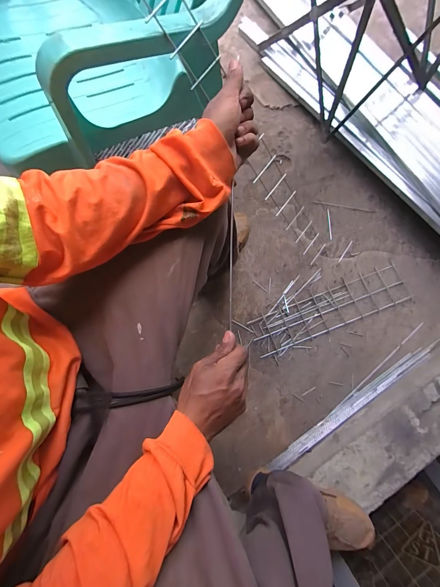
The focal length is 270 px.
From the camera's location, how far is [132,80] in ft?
2.189

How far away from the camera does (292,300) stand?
2.745 feet

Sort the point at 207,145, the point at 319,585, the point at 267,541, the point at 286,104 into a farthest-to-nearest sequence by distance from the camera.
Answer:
1. the point at 286,104
2. the point at 267,541
3. the point at 319,585
4. the point at 207,145

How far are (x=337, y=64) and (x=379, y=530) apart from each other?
153.4 cm

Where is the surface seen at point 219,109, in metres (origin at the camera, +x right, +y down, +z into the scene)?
(0.000, -0.224, 0.329)

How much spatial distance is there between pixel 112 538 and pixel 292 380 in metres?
0.622

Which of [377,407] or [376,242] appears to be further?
[376,242]

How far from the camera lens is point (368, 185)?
35.36 inches

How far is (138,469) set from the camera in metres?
0.305

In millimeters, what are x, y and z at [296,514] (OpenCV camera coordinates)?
(126, 362, 450)

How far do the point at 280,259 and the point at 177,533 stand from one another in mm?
722

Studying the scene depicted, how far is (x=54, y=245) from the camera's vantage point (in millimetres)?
294

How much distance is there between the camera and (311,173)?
3.045 ft

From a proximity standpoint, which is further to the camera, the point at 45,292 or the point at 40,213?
the point at 45,292

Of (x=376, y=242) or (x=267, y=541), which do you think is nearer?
(x=267, y=541)

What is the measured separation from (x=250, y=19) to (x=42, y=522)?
1.589m

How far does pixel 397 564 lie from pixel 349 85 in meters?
1.402

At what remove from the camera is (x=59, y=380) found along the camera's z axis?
33.9 centimetres

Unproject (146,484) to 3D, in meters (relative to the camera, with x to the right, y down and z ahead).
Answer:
(-0.075, 0.198, 0.290)

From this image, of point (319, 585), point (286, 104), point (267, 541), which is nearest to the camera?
point (319, 585)

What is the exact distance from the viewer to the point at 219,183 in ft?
1.102

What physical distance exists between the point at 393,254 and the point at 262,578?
0.857 meters

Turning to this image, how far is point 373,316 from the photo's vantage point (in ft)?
2.665
